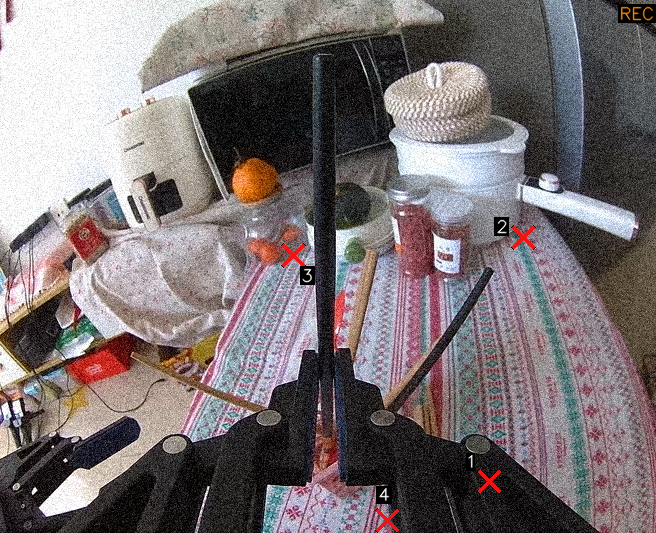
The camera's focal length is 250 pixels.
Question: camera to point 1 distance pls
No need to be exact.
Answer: Roughly 50mm

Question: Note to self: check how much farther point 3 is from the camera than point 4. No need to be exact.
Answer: Roughly 372mm

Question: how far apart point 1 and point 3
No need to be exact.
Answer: Roughly 548mm

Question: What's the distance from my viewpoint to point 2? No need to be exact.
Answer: Roughly 461mm

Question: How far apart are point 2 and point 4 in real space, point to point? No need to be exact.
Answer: Roughly 488mm

